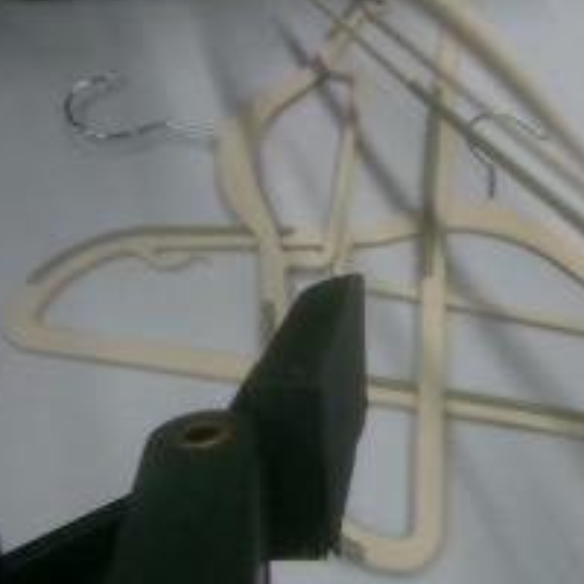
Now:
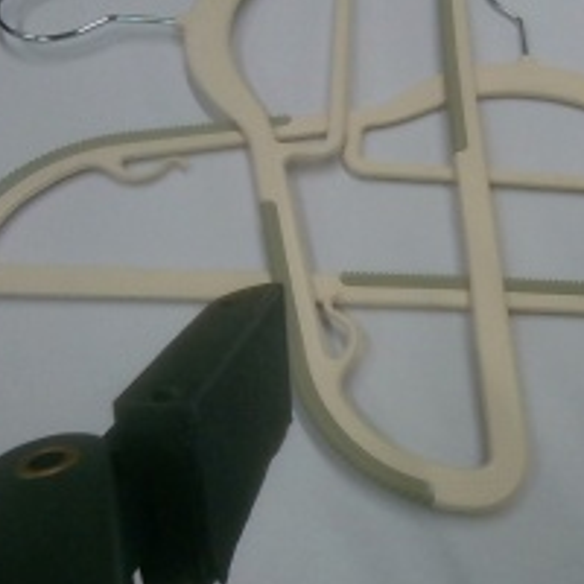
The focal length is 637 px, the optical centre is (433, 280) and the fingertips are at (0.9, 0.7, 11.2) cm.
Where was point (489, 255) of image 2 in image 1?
[436, 365]
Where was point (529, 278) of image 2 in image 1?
[465, 390]
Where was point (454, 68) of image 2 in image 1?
[432, 200]
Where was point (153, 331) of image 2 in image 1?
[165, 396]
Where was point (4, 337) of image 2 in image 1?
[47, 387]
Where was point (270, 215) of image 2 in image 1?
[269, 313]
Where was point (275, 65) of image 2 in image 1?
[288, 182]
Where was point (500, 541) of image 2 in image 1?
out of view
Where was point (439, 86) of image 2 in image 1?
[417, 215]
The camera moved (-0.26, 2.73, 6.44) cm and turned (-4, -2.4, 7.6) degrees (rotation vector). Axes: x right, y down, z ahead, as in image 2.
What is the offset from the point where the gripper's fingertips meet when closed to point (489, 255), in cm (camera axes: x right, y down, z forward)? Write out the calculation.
In image 1: (436, 365)
Lens distortion: small
With the camera's turn undone = (436, 365) rotated by (4, 2.4, -7.6) degrees = (471, 317)
Disparity in y = 317 - 255 = 62 px
Pixels from centre = 317 - 280 = 37 px
Depth = (focal length * move down - pixels from centre * move ahead) / disparity = (637 * 2.73 - 37 * 6.44) / 62 = (1739.01 - 238.28) / 62 = 1500.73 / 62 = 24.2 cm
Right of the camera = (x - centre x) * depth / focal length = (489 - 433) * 24.2 / 637 = 2.1 cm
Down from the camera = (y - centre y) * depth / focal length = (255 - 280) * 24.2 / 637 = -0.9 cm
Offset = (right, down, depth) - fingertips = (2.1, -0.9, 24.2) - (0.9, 0.7, 11.2) = (1.2, -1.6, 13.0) cm
Between the fingers? no
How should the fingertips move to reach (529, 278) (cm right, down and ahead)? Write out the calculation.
In image 1: (465, 390)
Lens distortion: small
With the camera's turn undone = (465, 390) rotated by (4, 2.4, -7.6) degrees = (503, 338)
Disparity in y = 338 - 278 = 60 px
Pixels from centre = 338 - 280 = 58 px
Depth = (focal length * move down - pixels from centre * move ahead) / disparity = (637 * 2.73 - 58 * 6.44) / 60 = (1739.01 - 373.52) / 60 = 1365.49 / 60 = 22.8 cm
Right of the camera = (x - centre x) * depth / focal length = (529 - 433) * 22.8 / 637 = 3.4 cm
Down from the camera = (y - centre y) * depth / focal length = (278 - 280) * 22.8 / 637 = -0.1 cm
Offset = (right, down, depth) - fingertips = (3.4, -0.1, 22.8) - (0.9, 0.7, 11.2) = (2.5, -0.8, 11.6) cm
Between the fingers? no
